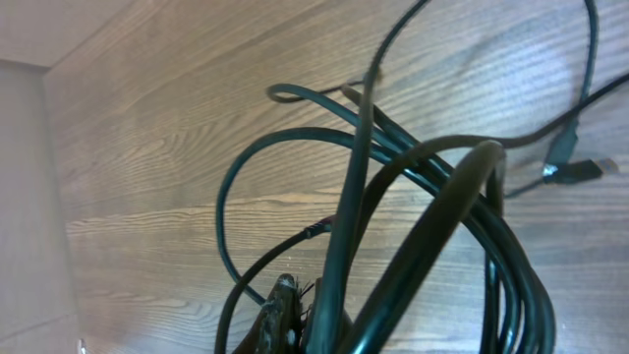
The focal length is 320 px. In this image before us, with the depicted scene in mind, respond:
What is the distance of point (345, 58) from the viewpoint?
354mm

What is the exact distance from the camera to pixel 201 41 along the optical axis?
47.6 centimetres

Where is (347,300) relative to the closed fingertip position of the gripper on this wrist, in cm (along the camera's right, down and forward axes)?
(4.2, 11.3, 28.3)

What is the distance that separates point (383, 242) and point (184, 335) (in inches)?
17.05

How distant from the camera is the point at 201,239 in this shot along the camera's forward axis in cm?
51.5

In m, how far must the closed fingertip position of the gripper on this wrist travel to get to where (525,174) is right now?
0.26

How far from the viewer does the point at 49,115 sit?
0.80 m

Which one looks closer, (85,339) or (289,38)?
(289,38)

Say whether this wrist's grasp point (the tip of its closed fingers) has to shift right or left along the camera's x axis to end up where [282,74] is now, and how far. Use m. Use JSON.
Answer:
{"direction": "left", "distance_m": 0.037}

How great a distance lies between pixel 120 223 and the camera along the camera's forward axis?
652mm

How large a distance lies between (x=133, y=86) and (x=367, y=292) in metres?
0.54

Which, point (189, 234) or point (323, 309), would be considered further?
point (189, 234)

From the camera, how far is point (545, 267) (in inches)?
10.67

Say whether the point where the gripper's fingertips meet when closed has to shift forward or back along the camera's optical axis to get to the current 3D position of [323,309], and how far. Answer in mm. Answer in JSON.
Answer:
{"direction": "back", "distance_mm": 23}

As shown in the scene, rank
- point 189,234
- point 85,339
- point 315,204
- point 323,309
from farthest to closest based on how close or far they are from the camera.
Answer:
1. point 85,339
2. point 189,234
3. point 315,204
4. point 323,309

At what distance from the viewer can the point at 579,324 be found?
262 millimetres

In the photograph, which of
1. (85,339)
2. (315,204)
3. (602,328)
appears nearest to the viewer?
(602,328)

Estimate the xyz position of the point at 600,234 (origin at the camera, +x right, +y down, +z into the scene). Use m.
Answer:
(0.228, 0.047, 0.250)

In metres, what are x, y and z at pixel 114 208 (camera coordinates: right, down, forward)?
(-0.412, 0.071, 0.662)

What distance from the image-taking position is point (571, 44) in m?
0.25

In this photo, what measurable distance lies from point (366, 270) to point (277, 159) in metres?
0.17

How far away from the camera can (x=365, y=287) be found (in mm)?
365

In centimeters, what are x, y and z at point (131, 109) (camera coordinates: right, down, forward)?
(-33.9, -12.3, 59.6)

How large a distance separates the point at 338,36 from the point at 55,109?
0.78 m

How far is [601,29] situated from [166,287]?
2.207 ft

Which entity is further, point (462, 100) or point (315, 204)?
point (315, 204)

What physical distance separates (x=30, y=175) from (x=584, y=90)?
1.04 metres
